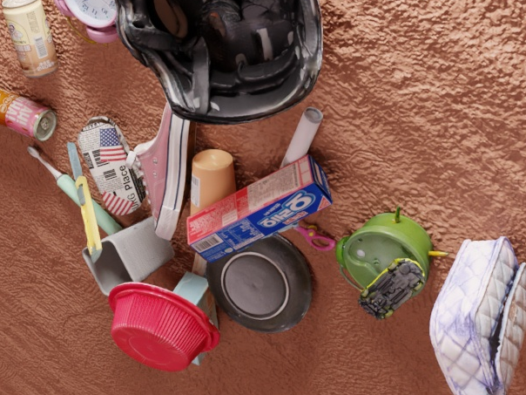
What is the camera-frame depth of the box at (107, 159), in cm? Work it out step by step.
Edges: (91, 118), (133, 212)
True size across the view ≈ 16.3 cm
Size in pixels = √((133 - 91)² + (212 - 118)²) = 103 px
Focal length ≈ 800 px
Distance = focal length · true size / size in pixels = 800 · 16.3 / 103 = 126.6 cm
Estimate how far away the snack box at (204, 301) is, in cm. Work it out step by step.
Edges: (185, 273), (207, 353)
True size across the view ≈ 14.1 cm
Size in pixels = √((207 - 185)² + (353 - 273)²) = 83 px
Distance = focal length · true size / size in pixels = 800 · 14.1 / 83 = 135.9 cm
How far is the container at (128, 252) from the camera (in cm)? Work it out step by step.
Edges: (95, 281), (168, 241)
True size across the view ≈ 13.8 cm
Size in pixels = √((168 - 95)² + (281 - 241)²) = 83 px
Distance = focal length · true size / size in pixels = 800 · 13.8 / 83 = 133.0 cm
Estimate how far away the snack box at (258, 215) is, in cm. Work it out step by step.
Edges: (189, 246), (326, 175)
True size across the view ≈ 21.1 cm
Size in pixels = √((326 - 189)² + (246 - 175)²) = 154 px
Distance = focal length · true size / size in pixels = 800 · 21.1 / 154 = 109.6 cm
